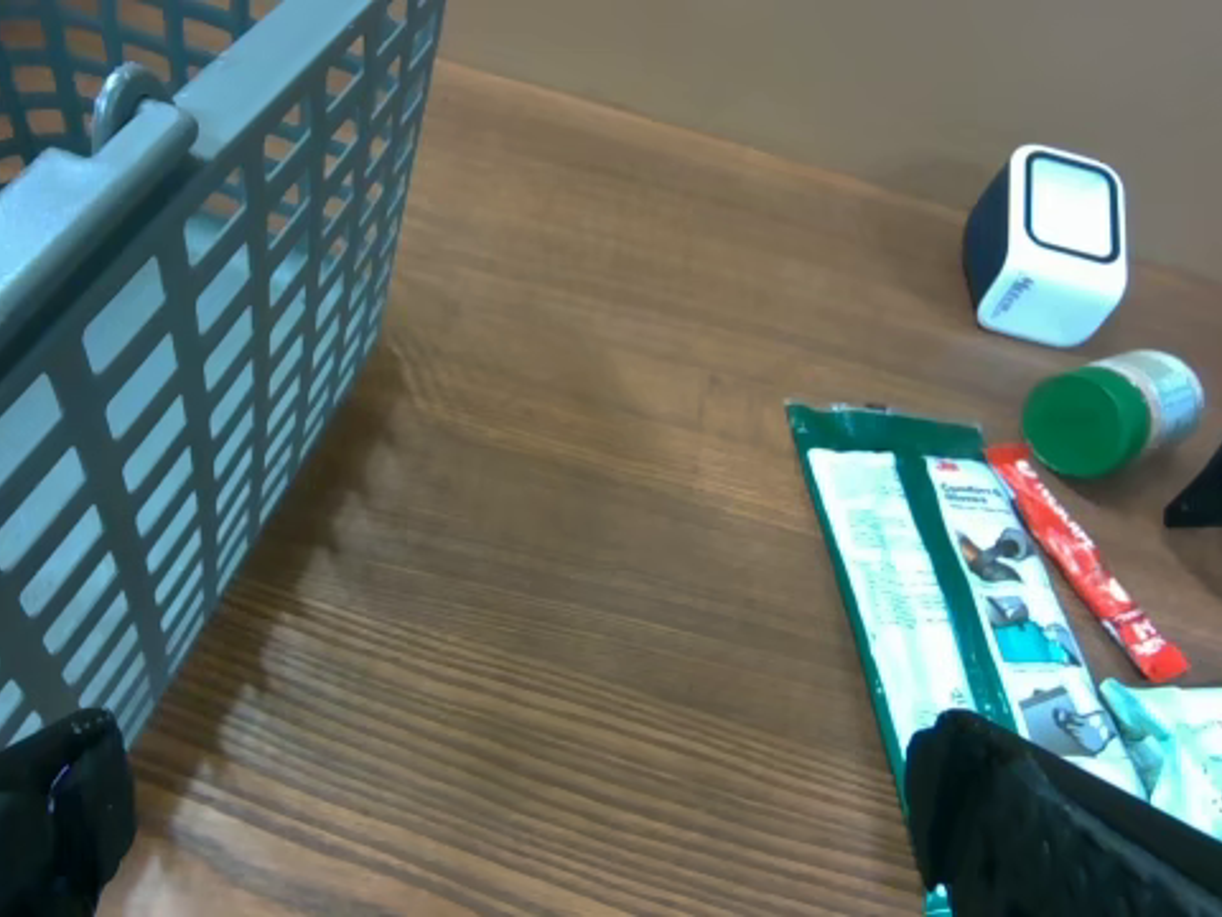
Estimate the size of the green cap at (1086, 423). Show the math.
Real size ≈ 6.3 cm
Edges: (1072, 373), (1101, 471)
Apparent size = √((1101 - 1072)² + (471 - 373)²) = 102 px
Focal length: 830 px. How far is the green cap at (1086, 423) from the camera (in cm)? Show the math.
Depth = focal length × real size / apparent size = 830 × 6.3 / 102 = 51.3 cm
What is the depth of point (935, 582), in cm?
44.6
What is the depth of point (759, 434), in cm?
50.3
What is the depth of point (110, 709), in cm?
28.3
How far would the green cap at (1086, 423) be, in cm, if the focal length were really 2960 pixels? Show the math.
Depth = focal length × real size / apparent size = 2960 × 6.3 / 102 = 182.8 cm
